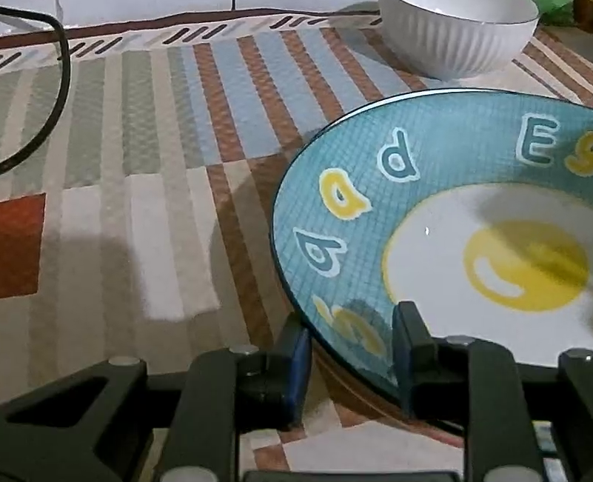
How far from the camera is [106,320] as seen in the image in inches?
8.63

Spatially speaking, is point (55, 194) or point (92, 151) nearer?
point (55, 194)

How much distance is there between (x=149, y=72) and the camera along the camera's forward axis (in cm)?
36.6

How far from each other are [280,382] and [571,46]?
0.463 m

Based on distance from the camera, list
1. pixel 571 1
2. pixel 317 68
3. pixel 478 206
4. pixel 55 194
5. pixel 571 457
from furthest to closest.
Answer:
pixel 571 1
pixel 317 68
pixel 55 194
pixel 478 206
pixel 571 457

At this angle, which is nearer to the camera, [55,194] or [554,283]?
[554,283]

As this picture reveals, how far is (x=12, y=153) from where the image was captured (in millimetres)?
295

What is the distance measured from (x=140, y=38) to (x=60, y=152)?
148mm

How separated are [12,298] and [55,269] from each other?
0.026 metres

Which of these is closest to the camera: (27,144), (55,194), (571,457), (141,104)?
(571,457)

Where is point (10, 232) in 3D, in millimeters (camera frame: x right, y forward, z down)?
(-144, 251, -1)

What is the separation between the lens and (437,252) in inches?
8.08

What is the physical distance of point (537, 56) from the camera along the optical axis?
0.411 meters

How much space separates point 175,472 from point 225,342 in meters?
0.150

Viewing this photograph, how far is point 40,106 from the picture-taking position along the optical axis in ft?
1.082

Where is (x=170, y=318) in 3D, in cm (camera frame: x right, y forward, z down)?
(-5.2, 22.2, 3.2)

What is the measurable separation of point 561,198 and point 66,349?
0.220 meters

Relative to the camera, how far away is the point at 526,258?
201 mm

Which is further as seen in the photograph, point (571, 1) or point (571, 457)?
point (571, 1)

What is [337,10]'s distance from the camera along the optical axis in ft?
1.536

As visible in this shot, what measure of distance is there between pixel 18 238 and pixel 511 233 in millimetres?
228

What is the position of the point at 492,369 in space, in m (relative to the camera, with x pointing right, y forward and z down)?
(0.034, 0.091, 0.023)

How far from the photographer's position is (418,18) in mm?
322
